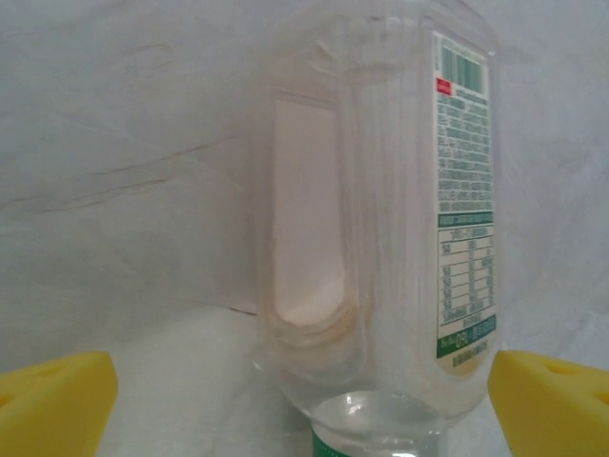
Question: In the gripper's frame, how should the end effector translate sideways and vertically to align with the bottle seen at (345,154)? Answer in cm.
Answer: You'd move 1.8 cm right and 3.4 cm up.

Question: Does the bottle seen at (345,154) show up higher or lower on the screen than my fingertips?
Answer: The bottle seen at (345,154) is higher in the photo.

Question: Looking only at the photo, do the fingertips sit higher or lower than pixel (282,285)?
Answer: In the photo, the fingertips appear lower than pixel (282,285).

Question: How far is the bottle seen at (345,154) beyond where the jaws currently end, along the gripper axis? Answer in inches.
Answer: Something like 3.1 in.

